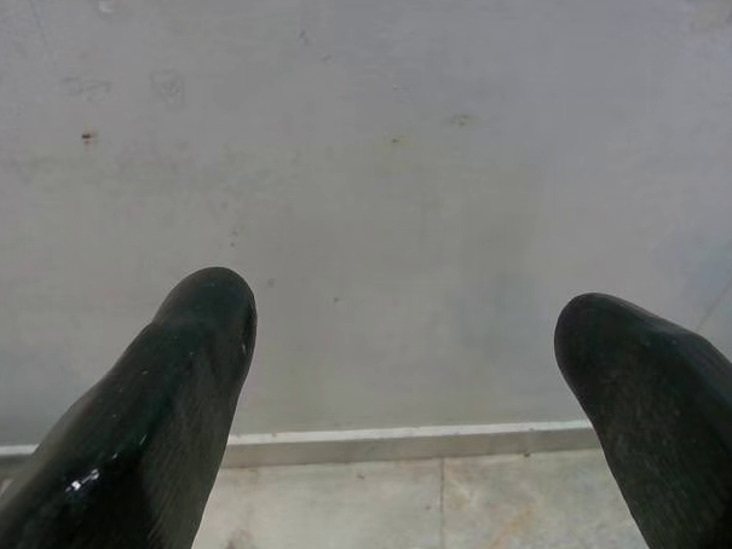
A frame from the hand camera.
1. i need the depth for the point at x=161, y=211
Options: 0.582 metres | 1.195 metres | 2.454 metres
0.582 metres
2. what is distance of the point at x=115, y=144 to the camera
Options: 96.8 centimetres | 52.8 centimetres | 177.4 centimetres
52.8 centimetres
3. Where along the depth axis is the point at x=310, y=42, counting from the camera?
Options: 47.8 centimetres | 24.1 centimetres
47.8 centimetres
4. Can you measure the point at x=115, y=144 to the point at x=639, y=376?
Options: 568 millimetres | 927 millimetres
568 millimetres
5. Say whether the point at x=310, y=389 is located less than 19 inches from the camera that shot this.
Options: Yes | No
No
